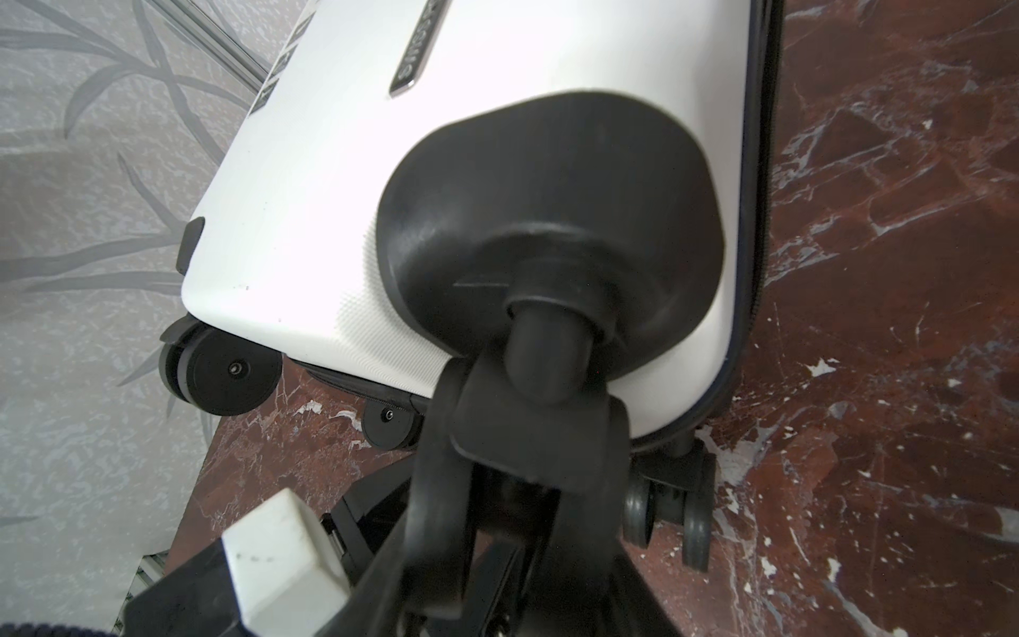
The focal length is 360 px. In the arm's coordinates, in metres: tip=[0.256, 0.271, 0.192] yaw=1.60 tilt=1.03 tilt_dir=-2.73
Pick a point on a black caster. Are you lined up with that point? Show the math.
Black caster: pixel (670, 489)
Going straight down, the gripper lands at: (491, 527)
Gap right in the picture ~ 0.027 m
Gap up in the picture ~ 0.012 m
Picture right, in the arm's axes = (cos(yaw), sin(yaw)) = (cos(1.60), sin(1.60)) = (-0.029, 1.000)
Picture up, in the arm's axes = (-sin(yaw), cos(yaw)) = (-1.000, -0.029)
Move = gap right * picture right + gap up * picture up = 0.027 * (-0.029, 1.000) + 0.012 * (-1.000, -0.029) = (-0.013, 0.027) m
New position = tip + move = (0.256, 0.271) + (-0.013, 0.027) = (0.243, 0.298) m
Length of the move = sqrt((-0.013)**2 + 0.027**2) = 0.030 m
Lined up (within 0.02 m)? 0.030 >= 0.02, so no
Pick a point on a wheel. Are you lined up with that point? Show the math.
Wheel: pixel (228, 370)
Going straight down, the gripper lands at: (491, 527)
Gap right in the picture ~ -0.209 m
Gap up in the picture ~ 0.081 m
Picture right, in the arm's axes = (cos(yaw), sin(yaw)) = (cos(1.60), sin(1.60)) = (-0.029, 1.000)
Picture up, in the arm's axes = (-sin(yaw), cos(yaw)) = (-1.000, -0.029)
Move = gap right * picture right + gap up * picture up = -0.209 * (-0.029, 1.000) + 0.081 * (-1.000, -0.029) = (-0.075, -0.211) m
New position = tip + move = (0.256, 0.271) + (-0.075, -0.211) = (0.181, 0.060) m
Length of the move = sqrt((-0.075)**2 + (-0.211)**2) = 0.224 m
Lined up (within 0.02 m)? 0.224 >= 0.02, so no
